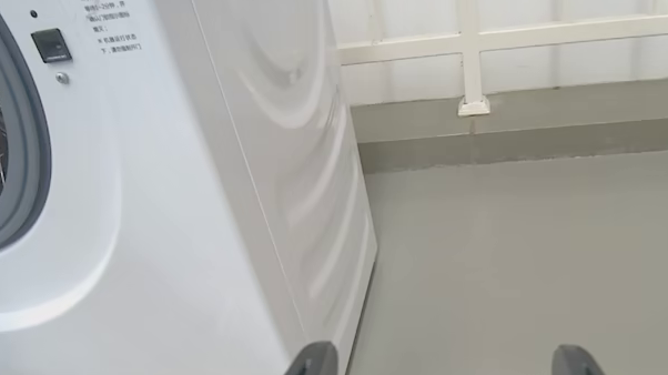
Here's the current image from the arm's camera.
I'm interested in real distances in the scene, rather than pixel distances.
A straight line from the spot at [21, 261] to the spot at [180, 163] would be 8.7 inches long.
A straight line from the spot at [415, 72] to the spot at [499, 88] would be 8.2 inches long.
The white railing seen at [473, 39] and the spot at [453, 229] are 18.1 inches apart.
